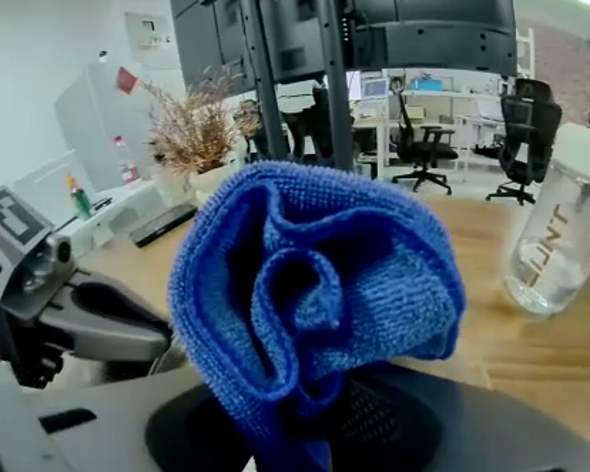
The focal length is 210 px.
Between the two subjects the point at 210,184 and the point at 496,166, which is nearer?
the point at 210,184

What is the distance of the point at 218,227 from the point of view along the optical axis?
62 mm

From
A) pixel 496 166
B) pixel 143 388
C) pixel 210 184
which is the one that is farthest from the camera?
pixel 496 166

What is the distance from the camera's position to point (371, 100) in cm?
192.0

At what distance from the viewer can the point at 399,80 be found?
5.328 ft

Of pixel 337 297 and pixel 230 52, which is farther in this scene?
pixel 230 52

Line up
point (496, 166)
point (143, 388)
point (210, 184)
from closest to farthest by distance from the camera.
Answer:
point (143, 388) → point (210, 184) → point (496, 166)

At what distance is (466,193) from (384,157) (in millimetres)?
940

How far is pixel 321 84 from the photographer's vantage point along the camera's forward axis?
1453mm

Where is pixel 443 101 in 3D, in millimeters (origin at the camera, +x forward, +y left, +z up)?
(2244, -1937, 1800)

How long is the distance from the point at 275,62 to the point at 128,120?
3.967 ft

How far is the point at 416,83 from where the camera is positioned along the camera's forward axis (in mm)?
2054

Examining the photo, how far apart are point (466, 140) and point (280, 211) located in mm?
3103

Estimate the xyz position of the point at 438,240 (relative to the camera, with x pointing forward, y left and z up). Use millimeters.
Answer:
(57, -43, -1)

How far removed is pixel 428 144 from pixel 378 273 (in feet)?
7.275

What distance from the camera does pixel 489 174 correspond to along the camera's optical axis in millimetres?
2082

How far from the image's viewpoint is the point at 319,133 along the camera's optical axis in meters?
1.658

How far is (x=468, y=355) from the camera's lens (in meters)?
0.117

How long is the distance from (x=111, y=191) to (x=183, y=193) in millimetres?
796

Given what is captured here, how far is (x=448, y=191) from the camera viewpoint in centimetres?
185.4

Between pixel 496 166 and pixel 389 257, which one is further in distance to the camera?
pixel 496 166

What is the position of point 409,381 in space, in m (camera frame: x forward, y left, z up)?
(0.062, -0.041, -0.052)

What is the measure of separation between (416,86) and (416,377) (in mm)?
3072
